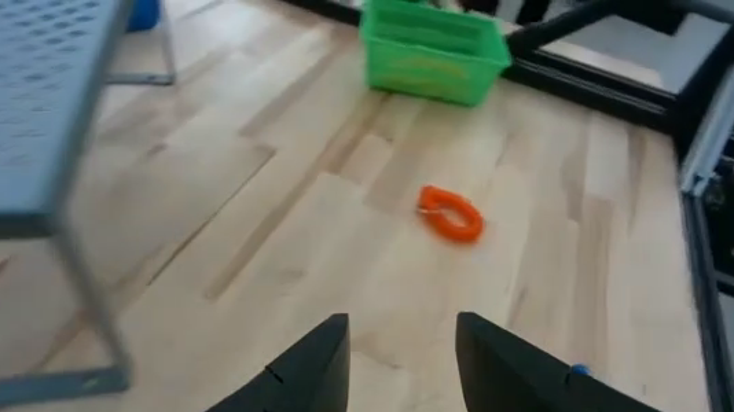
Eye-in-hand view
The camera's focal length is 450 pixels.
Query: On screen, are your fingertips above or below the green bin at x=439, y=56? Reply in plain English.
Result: The fingertips appear below the green bin at x=439, y=56 in the 2D image.
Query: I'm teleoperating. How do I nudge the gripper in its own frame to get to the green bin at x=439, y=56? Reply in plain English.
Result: The green bin at x=439, y=56 is 61 mm right, 87 mm up and 379 mm forward.
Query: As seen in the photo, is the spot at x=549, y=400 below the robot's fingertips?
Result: Yes.
